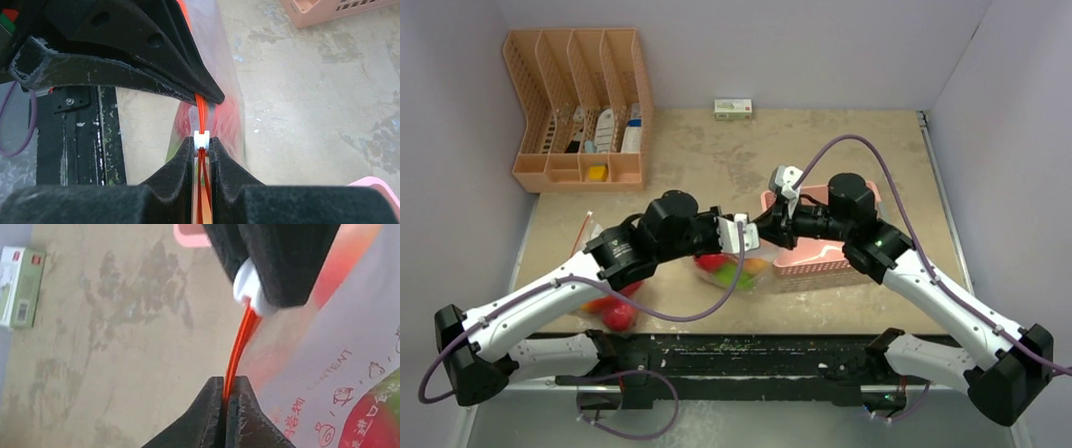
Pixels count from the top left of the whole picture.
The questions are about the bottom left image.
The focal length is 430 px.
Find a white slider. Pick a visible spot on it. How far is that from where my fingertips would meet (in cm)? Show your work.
Where the fingertips would meet: at (229, 385), depth ≈ 14.8 cm
White slider: at (248, 279), depth ≈ 11.1 cm
Ahead = object depth - fingertip depth = 11.1 - 14.8 = -3.7 cm
Right of the fingertips ≈ 0.7 cm
Down from the fingertips ≈ -3.4 cm
Total distance = sqrt(ahead^2 + right^2 + down^2) = sqrt((-3.7)^2 + 0.7^2 + (-3.4)^2) = 5.1 cm
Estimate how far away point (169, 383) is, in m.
0.469
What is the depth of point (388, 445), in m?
0.207
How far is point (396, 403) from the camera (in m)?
0.203
